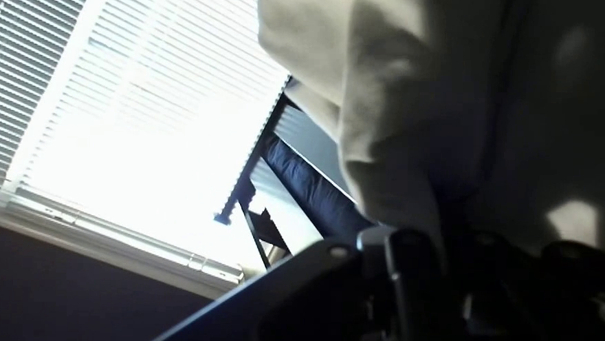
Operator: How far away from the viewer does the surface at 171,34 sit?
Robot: roughly 1.46 meters
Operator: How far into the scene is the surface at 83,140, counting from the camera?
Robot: roughly 1.47 meters
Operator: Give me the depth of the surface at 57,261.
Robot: roughly 1.50 meters
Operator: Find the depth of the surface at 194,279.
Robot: roughly 1.62 meters
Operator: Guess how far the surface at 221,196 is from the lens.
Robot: roughly 1.59 meters
